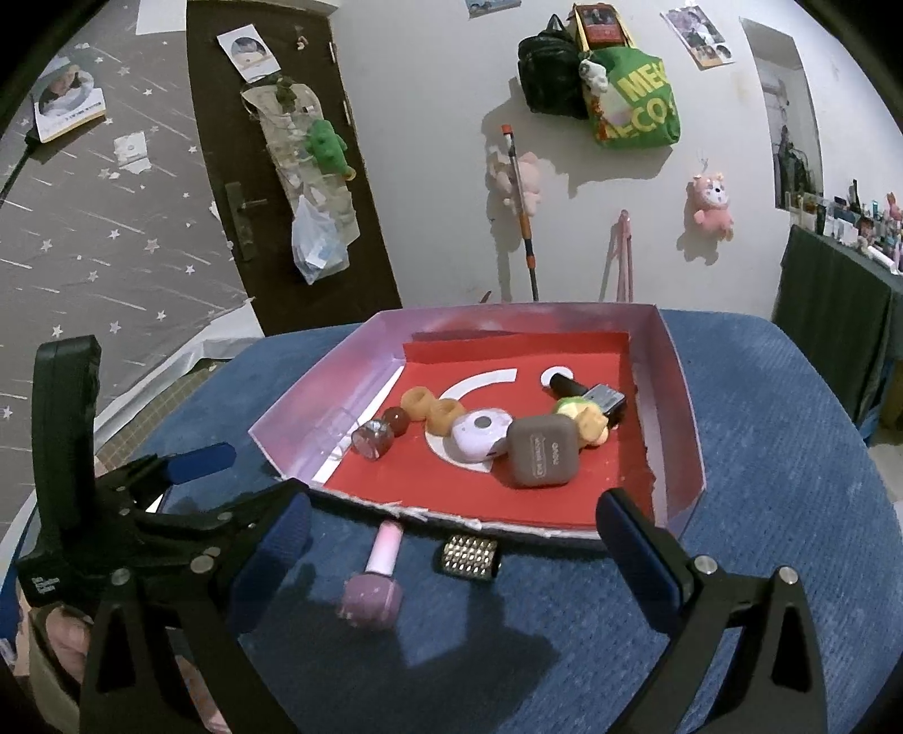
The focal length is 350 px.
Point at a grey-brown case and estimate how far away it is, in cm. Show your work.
Location: (543, 458)
Edges: (508, 452), (578, 448)
Span in the image = √((578 - 508)² + (452 - 448)²) = 70 px
Real span ≈ 4.8 cm
Depth = focal length × real span / span in the image = 350 × 4.8 / 70 = 24.0 cm
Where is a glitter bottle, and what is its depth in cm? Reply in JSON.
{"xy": [374, 439], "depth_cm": 28.7}
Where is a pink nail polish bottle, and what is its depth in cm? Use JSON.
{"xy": [377, 582], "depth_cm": 18.1}
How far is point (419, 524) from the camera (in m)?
0.230
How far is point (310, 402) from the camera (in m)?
0.315
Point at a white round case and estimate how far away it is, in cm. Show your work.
Location: (480, 435)
Edges: (476, 410), (492, 457)
Span in the image = √((492 - 476)² + (457 - 410)²) = 50 px
Real span ≈ 4.1 cm
Depth = focal length × real span / span in the image = 350 × 4.1 / 50 = 28.7 cm
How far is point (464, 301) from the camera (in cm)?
157.8
